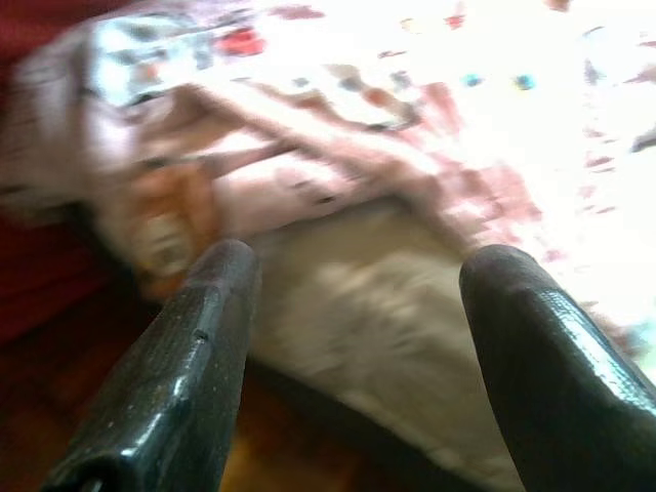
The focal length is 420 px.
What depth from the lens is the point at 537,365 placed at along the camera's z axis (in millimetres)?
65

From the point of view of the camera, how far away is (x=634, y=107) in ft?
1.562

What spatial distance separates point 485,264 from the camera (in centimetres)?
9.1

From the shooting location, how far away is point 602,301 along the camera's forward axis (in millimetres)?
322

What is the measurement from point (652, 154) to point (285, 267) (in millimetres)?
443

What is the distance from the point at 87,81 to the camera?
1.506 feet

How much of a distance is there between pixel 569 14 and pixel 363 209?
2.000 ft

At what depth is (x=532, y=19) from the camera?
2.195ft

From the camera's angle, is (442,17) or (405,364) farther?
(442,17)

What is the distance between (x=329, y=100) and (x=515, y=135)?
0.630 feet

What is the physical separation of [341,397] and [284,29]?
0.491 metres

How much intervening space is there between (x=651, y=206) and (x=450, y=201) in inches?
9.22

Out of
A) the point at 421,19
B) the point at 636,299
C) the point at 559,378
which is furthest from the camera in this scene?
the point at 421,19

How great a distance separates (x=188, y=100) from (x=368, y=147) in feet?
0.607

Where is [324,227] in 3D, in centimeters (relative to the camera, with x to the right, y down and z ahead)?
(-0.4, -1.8, 37.7)

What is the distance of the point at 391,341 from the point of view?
36.8 cm

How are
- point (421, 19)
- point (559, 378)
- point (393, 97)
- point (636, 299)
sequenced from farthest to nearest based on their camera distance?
point (421, 19), point (393, 97), point (636, 299), point (559, 378)

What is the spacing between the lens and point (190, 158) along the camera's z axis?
1.255 feet

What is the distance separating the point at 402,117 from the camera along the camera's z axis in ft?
1.328

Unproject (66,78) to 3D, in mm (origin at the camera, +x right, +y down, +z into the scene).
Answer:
(-308, -198, 480)

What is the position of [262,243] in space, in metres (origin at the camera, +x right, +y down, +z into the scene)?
(-0.060, -0.003, 0.375)

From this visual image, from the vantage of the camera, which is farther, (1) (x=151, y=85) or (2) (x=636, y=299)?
(1) (x=151, y=85)

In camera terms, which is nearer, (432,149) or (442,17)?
(432,149)
